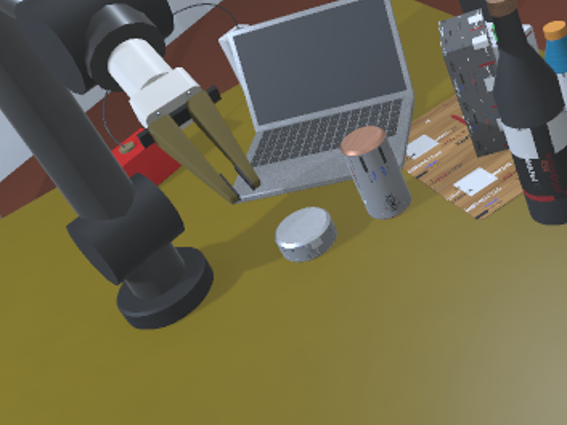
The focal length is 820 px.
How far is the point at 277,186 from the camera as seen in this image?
1309mm

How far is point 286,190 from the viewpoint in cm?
129.8

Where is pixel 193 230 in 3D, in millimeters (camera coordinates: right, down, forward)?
(-143, 28, 1336)

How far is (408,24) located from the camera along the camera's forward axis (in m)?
1.618

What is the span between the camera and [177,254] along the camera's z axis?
1185 mm

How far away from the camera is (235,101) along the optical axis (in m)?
1.658

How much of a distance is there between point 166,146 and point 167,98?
4.6 cm

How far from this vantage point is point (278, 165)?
135.9 cm

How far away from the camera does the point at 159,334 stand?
1.157 m

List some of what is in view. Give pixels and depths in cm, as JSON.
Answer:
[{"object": "can", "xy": [376, 172], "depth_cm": 109.5}, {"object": "laptop", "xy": [322, 90], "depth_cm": 142.0}, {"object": "box", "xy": [474, 79], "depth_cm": 109.2}]

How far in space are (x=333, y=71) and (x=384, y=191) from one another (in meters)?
0.365

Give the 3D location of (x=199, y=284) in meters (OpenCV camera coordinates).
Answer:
(-0.115, 0.101, 1.165)

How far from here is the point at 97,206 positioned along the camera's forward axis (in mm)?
1085
